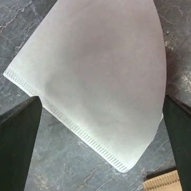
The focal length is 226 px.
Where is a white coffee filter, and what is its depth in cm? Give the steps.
Position in the image: (99, 54)
Edges: (63, 124), (154, 6)
Apparent size = sqrt((154 - 63)^2 + (124 - 6)^2) = 149 px
Physical size: about 10.4 cm
Distance = focal length * physical size / apparent size = 226 * 10.4 / 149 = 15.8 cm
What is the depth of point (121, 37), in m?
0.150
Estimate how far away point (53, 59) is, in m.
0.159
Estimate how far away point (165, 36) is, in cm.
14.9
